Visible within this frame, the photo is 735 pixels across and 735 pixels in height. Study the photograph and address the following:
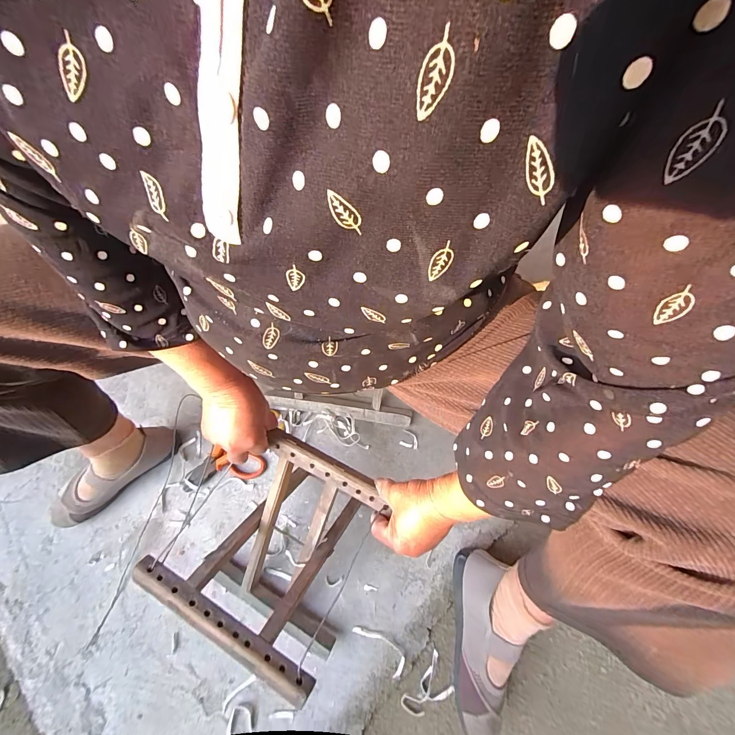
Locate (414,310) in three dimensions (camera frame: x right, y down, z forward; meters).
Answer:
(0.025, -0.030, 0.179)

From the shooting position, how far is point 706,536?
0.226 meters

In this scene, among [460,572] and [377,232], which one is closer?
[377,232]

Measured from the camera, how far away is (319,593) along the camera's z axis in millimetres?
549

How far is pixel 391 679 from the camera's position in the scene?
0.514 m

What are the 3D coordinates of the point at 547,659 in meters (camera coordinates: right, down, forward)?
(0.275, 0.447, 0.526)

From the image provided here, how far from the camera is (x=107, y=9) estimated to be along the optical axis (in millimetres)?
118

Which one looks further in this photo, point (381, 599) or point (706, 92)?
point (381, 599)

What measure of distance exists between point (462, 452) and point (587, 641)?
473 millimetres

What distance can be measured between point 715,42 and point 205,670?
761 mm

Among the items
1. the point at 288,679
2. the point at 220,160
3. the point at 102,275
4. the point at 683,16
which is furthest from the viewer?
the point at 288,679

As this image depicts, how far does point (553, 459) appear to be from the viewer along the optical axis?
0.234 meters

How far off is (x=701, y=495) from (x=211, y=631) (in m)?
0.472

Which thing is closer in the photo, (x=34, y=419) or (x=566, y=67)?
(x=566, y=67)

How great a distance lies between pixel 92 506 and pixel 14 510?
172mm

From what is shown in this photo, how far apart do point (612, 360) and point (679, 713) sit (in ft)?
2.244

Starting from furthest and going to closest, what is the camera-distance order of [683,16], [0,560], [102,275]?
1. [0,560]
2. [102,275]
3. [683,16]

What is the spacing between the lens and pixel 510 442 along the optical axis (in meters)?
0.269

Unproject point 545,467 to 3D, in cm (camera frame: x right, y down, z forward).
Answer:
(12.5, 7.1, 24.1)

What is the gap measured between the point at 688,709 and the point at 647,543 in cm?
52.2

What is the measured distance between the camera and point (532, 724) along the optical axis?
496 mm

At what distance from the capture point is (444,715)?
0.506 metres

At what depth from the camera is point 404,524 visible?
1.190 ft
